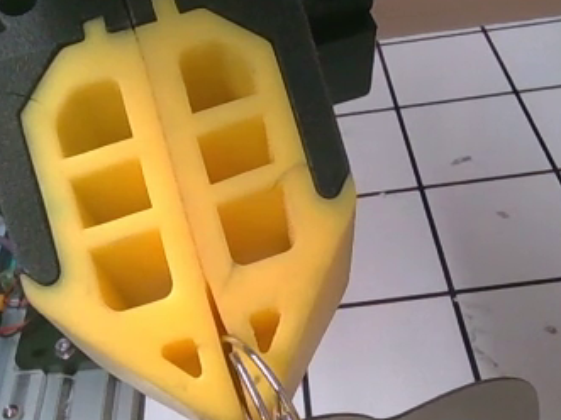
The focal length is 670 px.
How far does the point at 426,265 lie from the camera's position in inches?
17.63

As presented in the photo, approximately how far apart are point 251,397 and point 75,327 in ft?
0.09

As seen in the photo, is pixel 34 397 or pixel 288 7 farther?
pixel 34 397

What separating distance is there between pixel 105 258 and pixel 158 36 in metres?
0.03

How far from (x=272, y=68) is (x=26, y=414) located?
1.195 feet

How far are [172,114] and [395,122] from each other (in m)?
0.47

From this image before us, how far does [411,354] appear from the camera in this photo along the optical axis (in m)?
0.40

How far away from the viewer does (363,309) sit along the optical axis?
42.9cm

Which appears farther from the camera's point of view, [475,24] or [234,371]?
[475,24]

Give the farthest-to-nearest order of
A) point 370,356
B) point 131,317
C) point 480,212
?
point 480,212
point 370,356
point 131,317

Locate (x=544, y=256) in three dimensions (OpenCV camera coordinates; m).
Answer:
(0.175, 0.031, 0.442)

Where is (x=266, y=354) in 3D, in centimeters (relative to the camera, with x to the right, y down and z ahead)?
(-0.2, 2.1, 9.7)

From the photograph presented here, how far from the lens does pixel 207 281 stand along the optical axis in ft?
0.32

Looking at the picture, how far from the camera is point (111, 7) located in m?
0.10

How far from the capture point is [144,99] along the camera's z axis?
100mm

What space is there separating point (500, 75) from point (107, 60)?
1.767 ft

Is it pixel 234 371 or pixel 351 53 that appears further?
pixel 351 53

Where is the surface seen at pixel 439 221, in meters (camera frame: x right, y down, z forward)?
(0.113, 0.008, 0.475)

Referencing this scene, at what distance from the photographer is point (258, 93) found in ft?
0.34

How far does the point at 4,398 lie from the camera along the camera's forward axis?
0.41 m

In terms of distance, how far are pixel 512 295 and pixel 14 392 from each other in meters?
0.32

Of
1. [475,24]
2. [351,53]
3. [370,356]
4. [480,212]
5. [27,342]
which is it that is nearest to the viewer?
[351,53]

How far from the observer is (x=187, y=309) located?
0.10m
